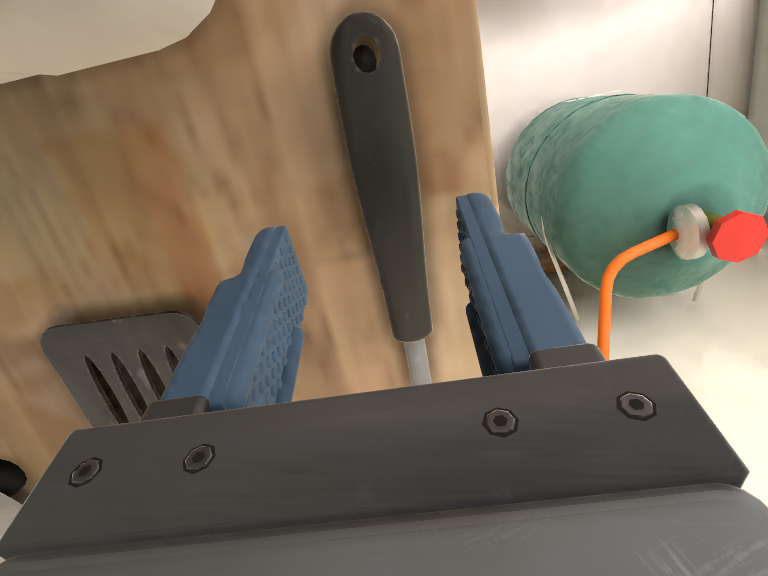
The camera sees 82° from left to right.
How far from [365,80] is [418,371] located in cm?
11.9

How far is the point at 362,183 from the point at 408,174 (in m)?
0.02

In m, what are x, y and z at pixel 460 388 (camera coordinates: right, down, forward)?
(0.011, 0.015, 0.066)

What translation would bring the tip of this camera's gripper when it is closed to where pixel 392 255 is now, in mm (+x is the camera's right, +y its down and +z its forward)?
(6, 2, 20)

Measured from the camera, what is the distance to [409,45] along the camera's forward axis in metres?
0.16

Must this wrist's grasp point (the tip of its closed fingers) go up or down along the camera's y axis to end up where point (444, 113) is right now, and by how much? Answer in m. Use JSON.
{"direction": "up", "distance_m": 0.051}

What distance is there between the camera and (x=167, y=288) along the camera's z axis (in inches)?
7.83

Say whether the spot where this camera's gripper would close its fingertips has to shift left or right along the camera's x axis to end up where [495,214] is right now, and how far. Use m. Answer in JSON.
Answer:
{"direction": "right", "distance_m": 0.035}

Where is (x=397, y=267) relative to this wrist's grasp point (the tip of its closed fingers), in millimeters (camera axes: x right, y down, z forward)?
(8, 6, 22)

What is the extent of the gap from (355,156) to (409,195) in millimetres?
24

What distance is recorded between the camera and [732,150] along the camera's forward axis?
0.57 m

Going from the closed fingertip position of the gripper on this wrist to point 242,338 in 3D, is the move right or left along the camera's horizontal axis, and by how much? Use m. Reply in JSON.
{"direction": "left", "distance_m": 0.030}

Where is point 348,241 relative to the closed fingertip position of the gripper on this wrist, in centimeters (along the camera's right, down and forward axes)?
(-1.3, -0.5, 3.5)

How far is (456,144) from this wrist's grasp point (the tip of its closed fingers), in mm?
54

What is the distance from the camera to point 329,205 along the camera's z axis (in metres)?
0.18

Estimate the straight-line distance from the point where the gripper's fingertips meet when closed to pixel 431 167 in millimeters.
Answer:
45

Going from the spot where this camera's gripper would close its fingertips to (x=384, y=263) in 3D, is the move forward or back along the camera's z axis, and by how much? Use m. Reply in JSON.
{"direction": "forward", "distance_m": 0.021}

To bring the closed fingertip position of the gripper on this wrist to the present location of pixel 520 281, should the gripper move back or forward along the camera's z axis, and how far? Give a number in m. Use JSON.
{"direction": "back", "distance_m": 0.053}

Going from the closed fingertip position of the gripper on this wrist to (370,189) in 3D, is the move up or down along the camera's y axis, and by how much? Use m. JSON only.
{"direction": "up", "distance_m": 0.022}

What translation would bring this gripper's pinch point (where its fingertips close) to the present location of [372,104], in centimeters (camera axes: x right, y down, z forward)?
(-0.2, -4.9, -0.1)
